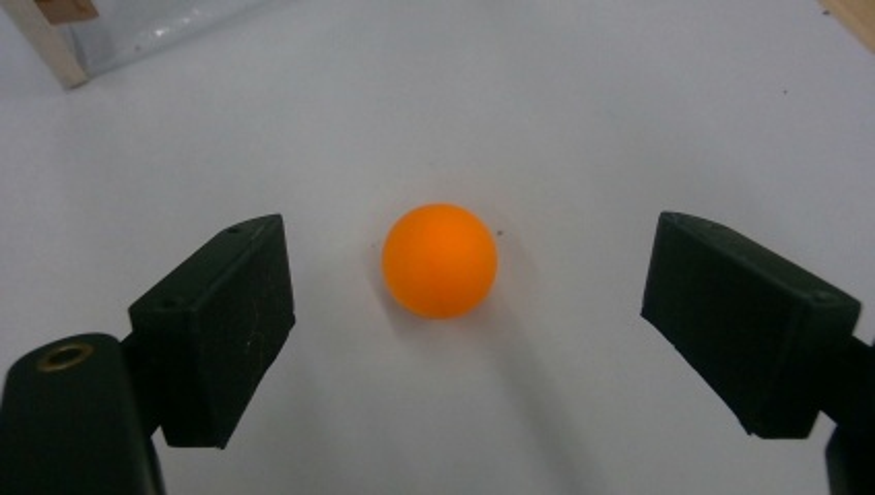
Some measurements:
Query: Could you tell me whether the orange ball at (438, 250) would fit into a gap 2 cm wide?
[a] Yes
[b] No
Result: [b] No
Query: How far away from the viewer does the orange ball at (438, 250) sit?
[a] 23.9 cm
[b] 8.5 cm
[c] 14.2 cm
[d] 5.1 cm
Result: [c] 14.2 cm
